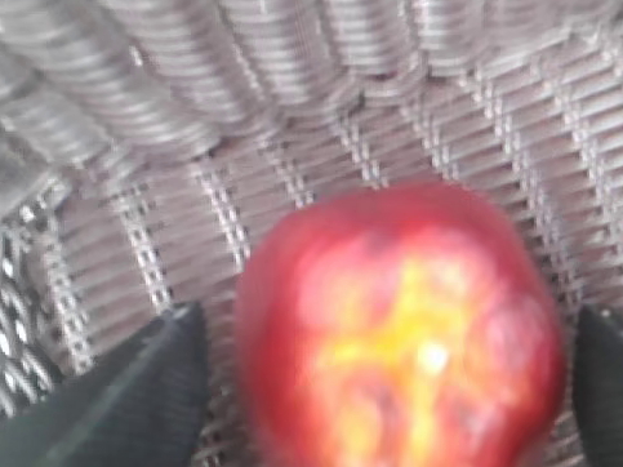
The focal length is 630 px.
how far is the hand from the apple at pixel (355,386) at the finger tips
About 2.6 cm
